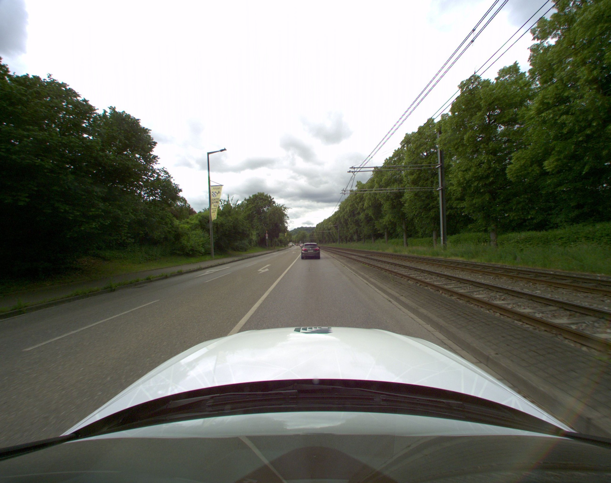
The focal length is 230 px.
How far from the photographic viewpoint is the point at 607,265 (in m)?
7.64

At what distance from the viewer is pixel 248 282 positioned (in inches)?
345

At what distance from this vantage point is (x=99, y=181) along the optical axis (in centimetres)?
870

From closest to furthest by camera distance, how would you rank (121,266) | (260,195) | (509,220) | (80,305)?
(80,305) < (121,266) < (509,220) < (260,195)

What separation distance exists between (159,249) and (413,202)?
85.1ft

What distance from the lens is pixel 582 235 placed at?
11402 millimetres

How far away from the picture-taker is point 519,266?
10.6 m

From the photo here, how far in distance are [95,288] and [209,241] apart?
1773 centimetres

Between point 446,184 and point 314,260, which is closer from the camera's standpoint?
point 314,260

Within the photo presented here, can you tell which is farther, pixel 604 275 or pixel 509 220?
pixel 509 220

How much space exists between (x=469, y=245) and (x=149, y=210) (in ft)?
67.3

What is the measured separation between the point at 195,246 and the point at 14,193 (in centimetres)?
1389

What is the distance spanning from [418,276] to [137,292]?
426 inches

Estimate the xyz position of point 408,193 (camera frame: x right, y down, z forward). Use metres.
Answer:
(10.91, -5.07, 25.30)

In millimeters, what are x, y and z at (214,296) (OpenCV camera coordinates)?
(-2757, 1613, 6621)

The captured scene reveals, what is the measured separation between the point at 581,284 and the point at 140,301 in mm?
13393

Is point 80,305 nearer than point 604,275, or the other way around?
point 80,305

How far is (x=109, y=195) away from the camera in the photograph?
32.8 feet

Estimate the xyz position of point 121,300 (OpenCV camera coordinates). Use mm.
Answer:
(-5726, 1801, 6945)

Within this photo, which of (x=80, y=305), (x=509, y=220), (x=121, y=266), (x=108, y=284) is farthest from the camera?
(x=509, y=220)

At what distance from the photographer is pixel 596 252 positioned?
887 centimetres

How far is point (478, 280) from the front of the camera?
7954 millimetres

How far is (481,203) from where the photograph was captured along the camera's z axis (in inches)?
648
